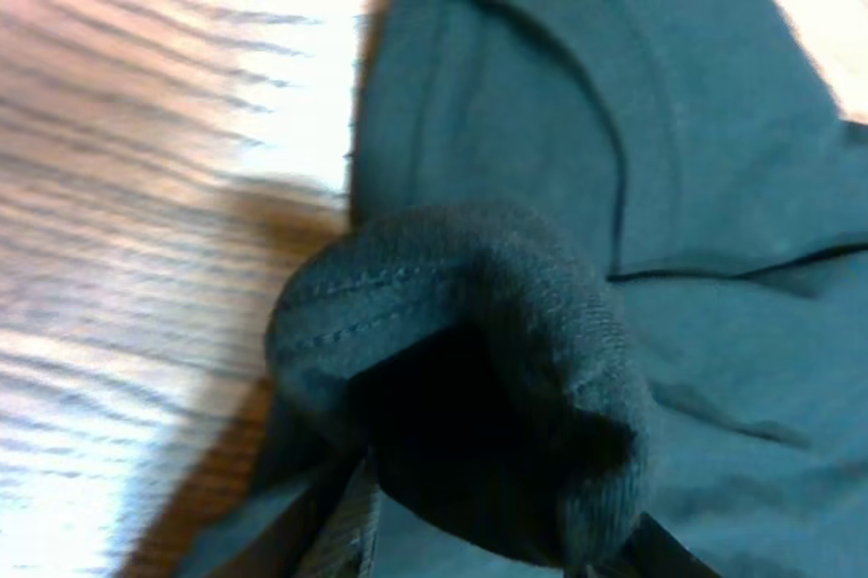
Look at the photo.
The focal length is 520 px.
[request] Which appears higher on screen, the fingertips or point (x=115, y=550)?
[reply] the fingertips
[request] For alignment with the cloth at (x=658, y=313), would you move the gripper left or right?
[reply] right
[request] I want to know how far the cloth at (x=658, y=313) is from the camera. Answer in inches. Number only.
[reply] 7
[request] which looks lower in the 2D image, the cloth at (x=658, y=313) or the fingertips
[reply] the fingertips
